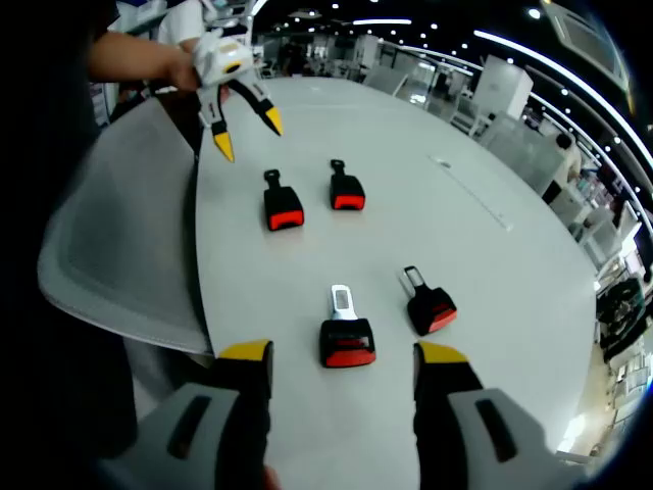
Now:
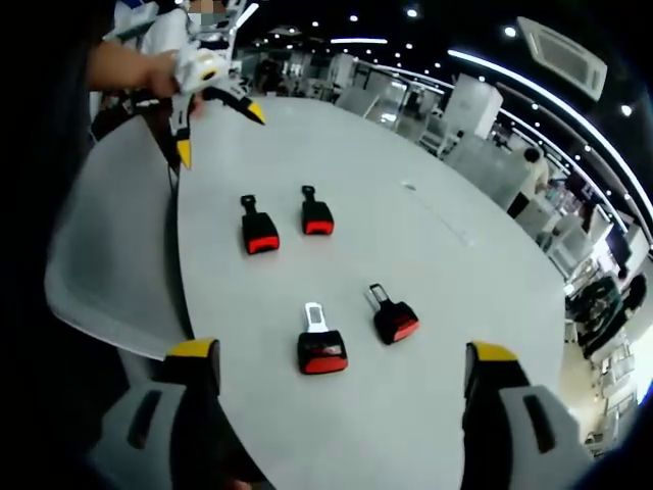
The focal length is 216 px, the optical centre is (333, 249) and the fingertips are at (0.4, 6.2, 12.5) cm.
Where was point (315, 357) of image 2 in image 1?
[339, 349]
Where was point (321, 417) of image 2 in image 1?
[341, 417]
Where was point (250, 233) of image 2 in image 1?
[272, 208]
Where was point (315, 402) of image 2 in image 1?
[338, 398]
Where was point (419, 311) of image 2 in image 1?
[456, 300]
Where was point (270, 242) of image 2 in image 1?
[295, 218]
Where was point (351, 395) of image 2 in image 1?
[378, 390]
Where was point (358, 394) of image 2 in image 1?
[385, 392]
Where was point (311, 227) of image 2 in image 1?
[340, 202]
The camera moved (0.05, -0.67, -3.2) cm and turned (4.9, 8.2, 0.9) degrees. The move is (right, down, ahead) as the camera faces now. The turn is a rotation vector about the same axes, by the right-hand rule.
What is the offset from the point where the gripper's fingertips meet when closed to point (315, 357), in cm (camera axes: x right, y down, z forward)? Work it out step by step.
Same point in image 1: (339, 349)
Lens distortion: too large to triangulate
Estimated depth ≈ 20.5 cm
Right of the camera ≈ -1.8 cm
Down from the camera ≈ 11.2 cm
From the fingertips = (right, down, depth) - fingertips = (-1.8, 11.2, 20.5) - (0.4, 6.2, 12.5) = (-2.2, 5.0, 8.0) cm
Between the fingers? no
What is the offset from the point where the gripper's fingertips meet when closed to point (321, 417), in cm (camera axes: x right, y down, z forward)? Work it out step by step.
Same point in image 1: (341, 417)
Lens distortion: too large to triangulate
Estimated depth ≈ 17.9 cm
Right of the camera ≈ -1.2 cm
Down from the camera ≈ 17.8 cm
From the fingertips = (right, down, depth) - fingertips = (-1.2, 17.8, 17.9) - (0.4, 6.2, 12.5) = (-1.6, 11.6, 5.4) cm
Between the fingers? no
